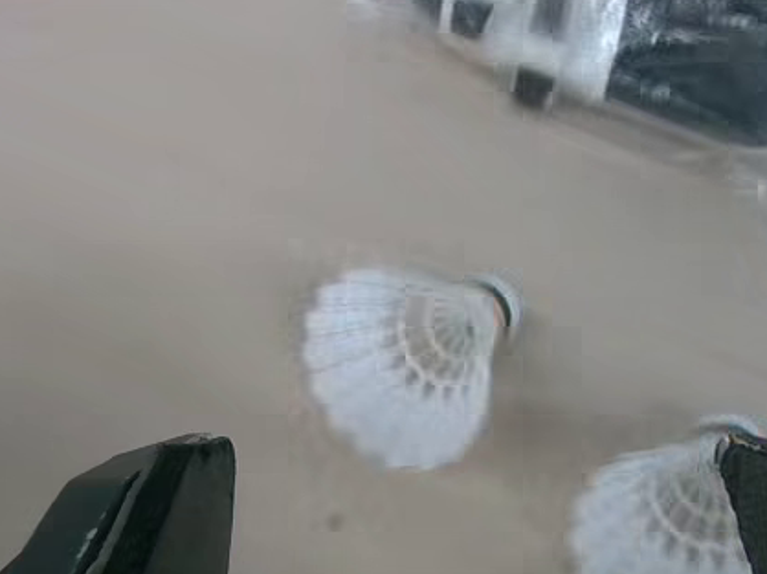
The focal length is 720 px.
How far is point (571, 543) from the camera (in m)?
0.202
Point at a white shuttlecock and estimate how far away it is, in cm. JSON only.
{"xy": [399, 347], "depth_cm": 23.6}
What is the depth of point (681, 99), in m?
0.342
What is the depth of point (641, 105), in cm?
35.2
